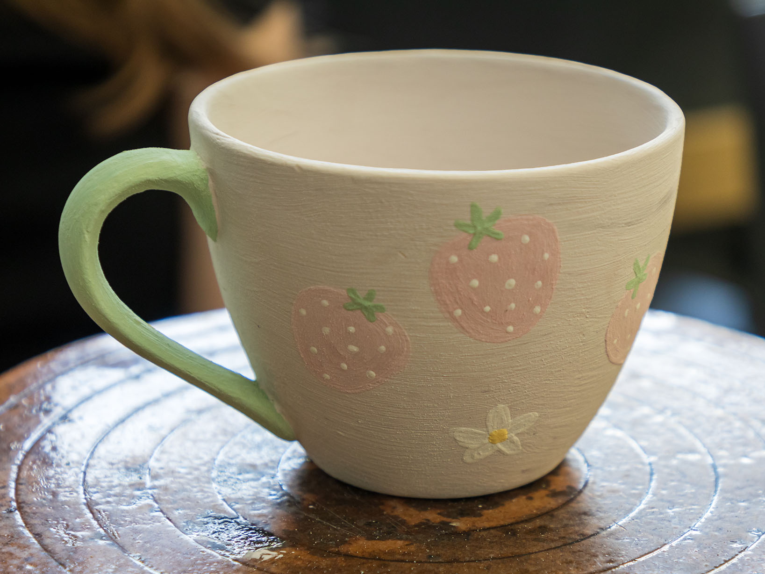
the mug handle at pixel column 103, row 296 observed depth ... 11.4 in
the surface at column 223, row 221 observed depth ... 11.4 in
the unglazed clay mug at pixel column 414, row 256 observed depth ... 10.6 in
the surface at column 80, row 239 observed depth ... 11.1 in
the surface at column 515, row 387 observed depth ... 11.4 in
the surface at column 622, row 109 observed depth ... 12.9 in
